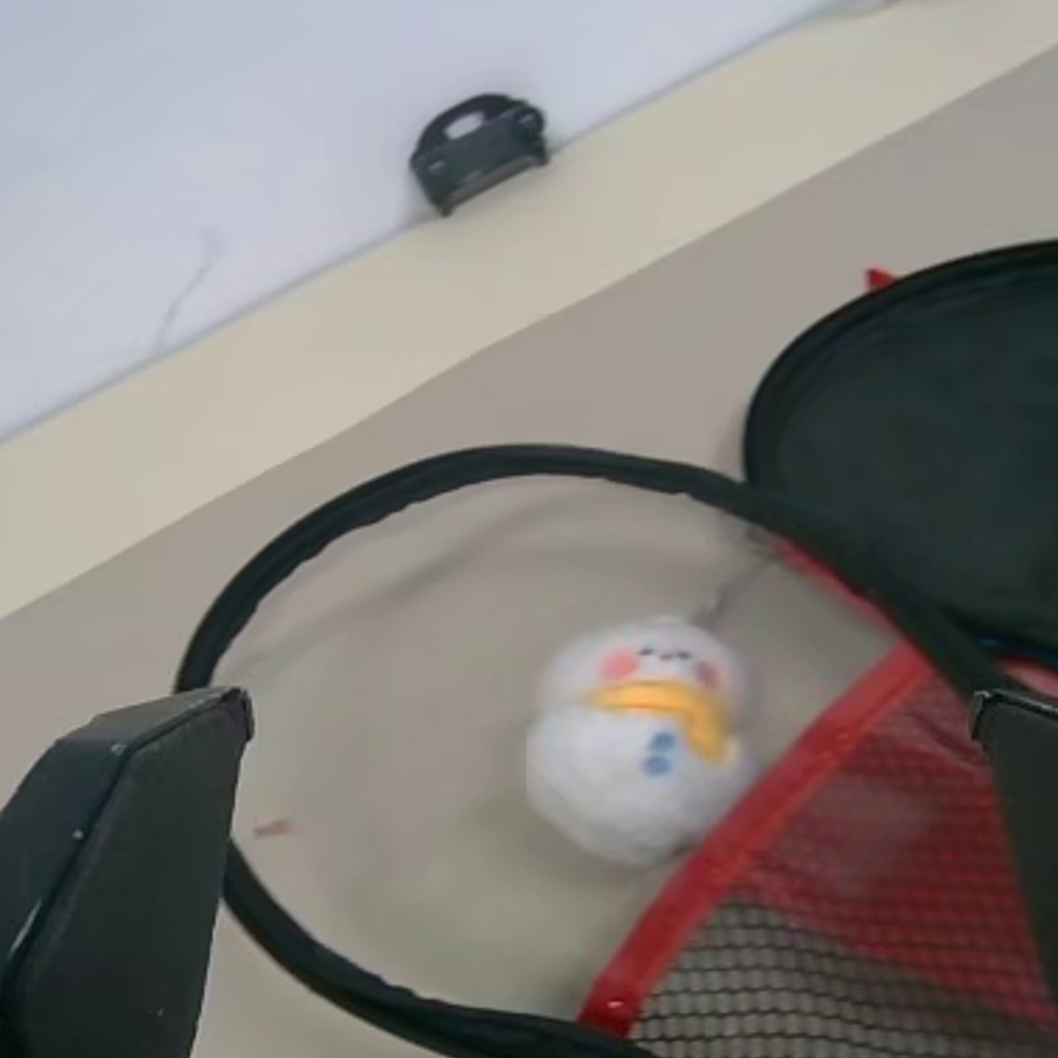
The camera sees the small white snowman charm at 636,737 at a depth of 25.4 cm.
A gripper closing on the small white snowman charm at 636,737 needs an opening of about 5.3 cm.
